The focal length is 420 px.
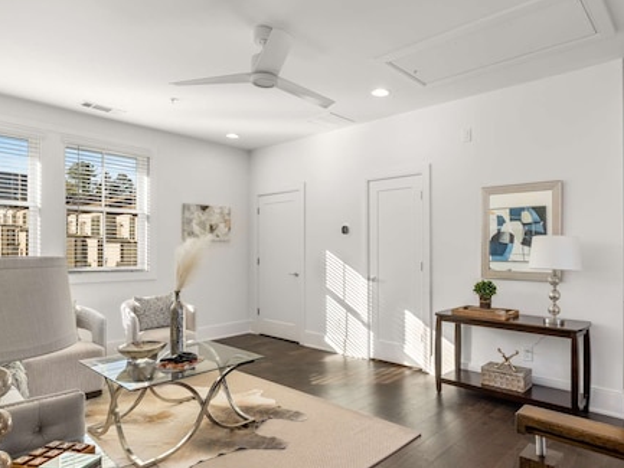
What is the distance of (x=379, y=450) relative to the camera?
2.67 metres

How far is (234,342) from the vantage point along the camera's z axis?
5977 millimetres

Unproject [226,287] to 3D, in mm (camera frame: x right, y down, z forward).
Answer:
(-1200, 788, 6330)

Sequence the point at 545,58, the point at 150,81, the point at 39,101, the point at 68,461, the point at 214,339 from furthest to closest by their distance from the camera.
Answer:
the point at 214,339 > the point at 39,101 > the point at 150,81 > the point at 545,58 > the point at 68,461

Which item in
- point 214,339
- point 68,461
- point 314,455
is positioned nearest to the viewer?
point 68,461

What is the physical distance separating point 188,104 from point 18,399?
3198 mm

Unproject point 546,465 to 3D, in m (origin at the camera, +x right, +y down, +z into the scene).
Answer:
(0.53, 0.53, 0.88)

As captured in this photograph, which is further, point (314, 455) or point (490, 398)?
point (490, 398)

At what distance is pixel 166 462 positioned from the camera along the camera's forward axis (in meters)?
2.64

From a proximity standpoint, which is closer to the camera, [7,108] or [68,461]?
[68,461]

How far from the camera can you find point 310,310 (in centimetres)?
566

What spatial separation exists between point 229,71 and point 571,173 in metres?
3.05

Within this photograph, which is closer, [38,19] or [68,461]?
[68,461]

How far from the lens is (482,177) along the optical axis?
3.92 metres

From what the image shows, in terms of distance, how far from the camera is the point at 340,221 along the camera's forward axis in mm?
5294

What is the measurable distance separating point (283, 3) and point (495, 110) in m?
2.25

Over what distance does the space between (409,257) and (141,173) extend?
11.5 feet

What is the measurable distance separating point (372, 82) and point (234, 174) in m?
3.16

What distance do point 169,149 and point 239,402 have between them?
3563mm

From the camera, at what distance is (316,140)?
5647 millimetres

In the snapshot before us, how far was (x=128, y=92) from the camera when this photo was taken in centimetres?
436

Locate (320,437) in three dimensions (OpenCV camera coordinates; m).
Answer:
(0.07, 1.41, 2.89)

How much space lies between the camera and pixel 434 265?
4.28 metres
